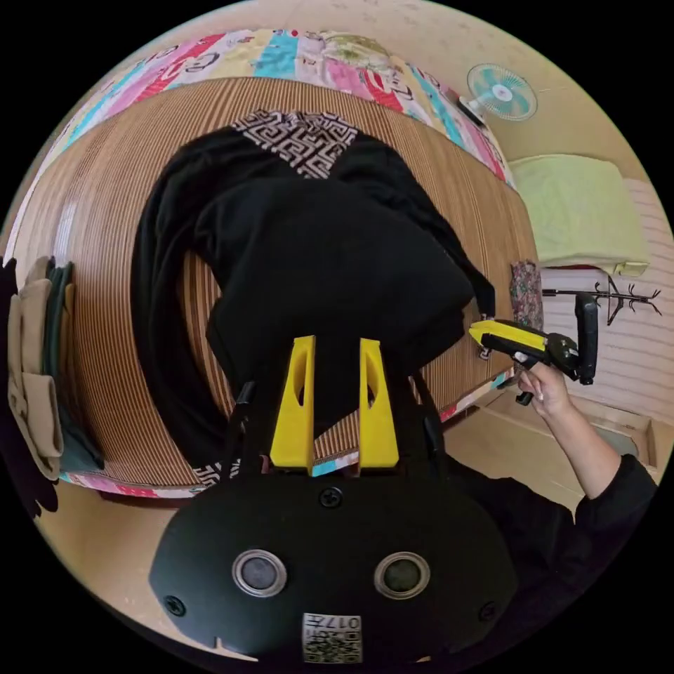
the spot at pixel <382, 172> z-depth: 13.1 inches
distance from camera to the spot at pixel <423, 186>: 15.2 inches
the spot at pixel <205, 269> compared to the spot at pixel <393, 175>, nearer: the spot at pixel <205, 269>
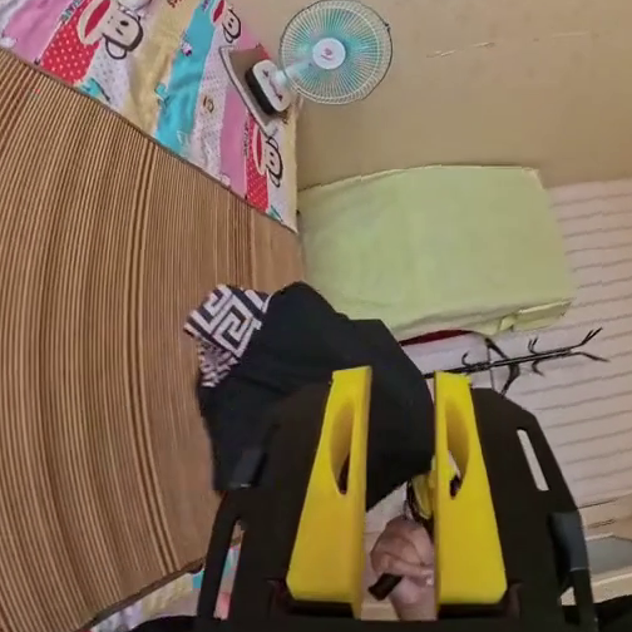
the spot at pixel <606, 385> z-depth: 69.1 inches
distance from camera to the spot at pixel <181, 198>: 31.2 inches
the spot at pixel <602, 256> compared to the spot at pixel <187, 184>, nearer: the spot at pixel <187, 184>
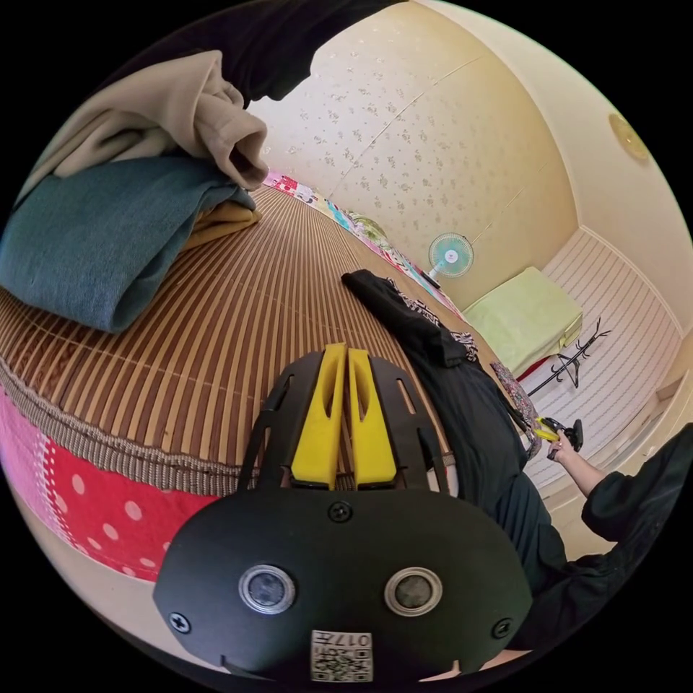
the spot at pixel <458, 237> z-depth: 55.6 inches
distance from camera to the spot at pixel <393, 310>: 11.8 inches
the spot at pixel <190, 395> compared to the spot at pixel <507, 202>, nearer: the spot at pixel <190, 395>
